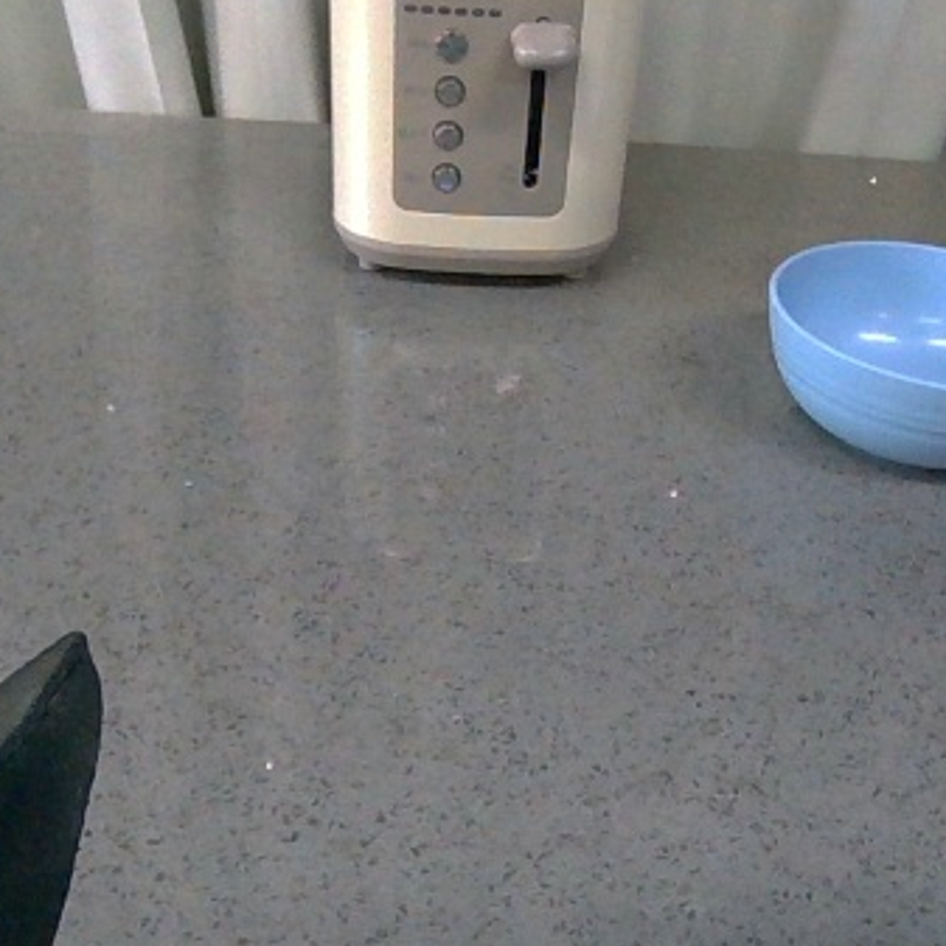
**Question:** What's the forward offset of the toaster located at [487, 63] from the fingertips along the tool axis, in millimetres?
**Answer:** 446 mm from the fingertips.

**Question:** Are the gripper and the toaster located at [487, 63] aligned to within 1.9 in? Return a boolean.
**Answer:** true

